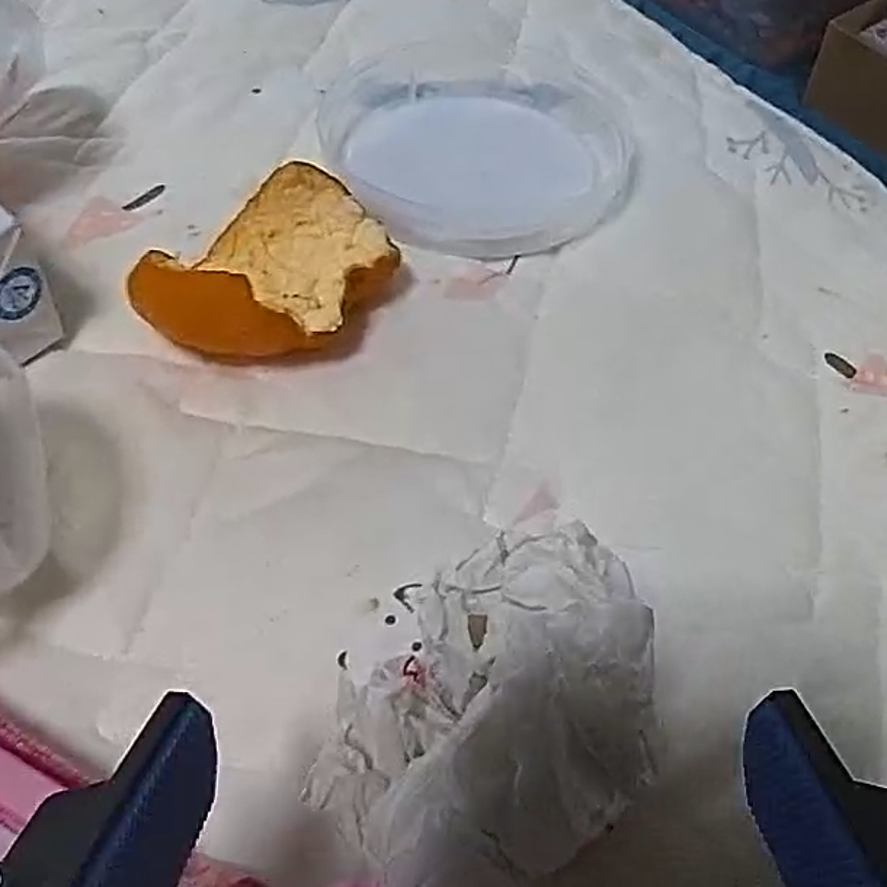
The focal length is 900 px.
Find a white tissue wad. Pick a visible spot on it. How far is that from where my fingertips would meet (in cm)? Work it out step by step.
Where the fingertips would meet: at (470, 708), depth ≈ 13.1 cm
White tissue wad: at (495, 748), depth ≈ 12.1 cm
Ahead = object depth - fingertip depth = 12.1 - 13.1 = -1.0 cm
Right of the fingertips ≈ 0.4 cm
Down from the fingertips ≈ 0.3 cm
Distance = sqrt(ahead^2 + right^2 + down^2) = sqrt((-1.0)^2 + 0.4^2 + 0.3^2) = 1.1 cm
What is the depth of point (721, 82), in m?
0.30
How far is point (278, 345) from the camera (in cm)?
20.5
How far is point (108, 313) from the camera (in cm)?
22.1
